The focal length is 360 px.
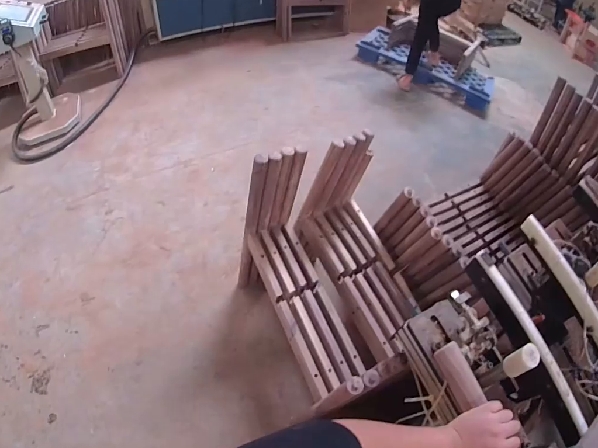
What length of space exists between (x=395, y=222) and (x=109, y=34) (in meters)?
2.435

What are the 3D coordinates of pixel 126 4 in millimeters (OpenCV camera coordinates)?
(-1376, -1880, 2363)

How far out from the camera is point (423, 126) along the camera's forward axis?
2.171 metres

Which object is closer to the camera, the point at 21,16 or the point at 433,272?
the point at 433,272

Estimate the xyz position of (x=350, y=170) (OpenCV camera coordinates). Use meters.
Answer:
(0.170, -0.175, 1.166)

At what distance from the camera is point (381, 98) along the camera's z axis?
2434 mm

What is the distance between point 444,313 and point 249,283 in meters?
0.896

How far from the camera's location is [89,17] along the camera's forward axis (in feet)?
7.324

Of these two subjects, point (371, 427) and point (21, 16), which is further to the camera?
point (21, 16)

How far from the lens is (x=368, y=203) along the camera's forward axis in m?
1.940

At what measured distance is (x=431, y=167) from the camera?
6.579 ft

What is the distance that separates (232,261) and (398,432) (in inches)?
50.63

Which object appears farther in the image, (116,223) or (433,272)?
(116,223)

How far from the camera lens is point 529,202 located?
1.212 meters

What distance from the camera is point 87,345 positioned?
1.242 meters

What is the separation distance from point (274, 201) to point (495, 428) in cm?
89.8

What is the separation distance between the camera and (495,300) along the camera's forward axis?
619 mm

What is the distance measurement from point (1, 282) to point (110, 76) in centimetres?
210.4

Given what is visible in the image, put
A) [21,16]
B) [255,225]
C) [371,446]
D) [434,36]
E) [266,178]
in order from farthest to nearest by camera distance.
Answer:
1. [434,36]
2. [21,16]
3. [255,225]
4. [266,178]
5. [371,446]

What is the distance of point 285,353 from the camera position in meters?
1.366

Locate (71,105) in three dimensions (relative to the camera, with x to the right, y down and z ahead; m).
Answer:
(-1.530, -0.840, 2.009)

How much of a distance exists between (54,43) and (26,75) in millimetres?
580

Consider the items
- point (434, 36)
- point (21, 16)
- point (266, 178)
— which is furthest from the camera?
point (434, 36)
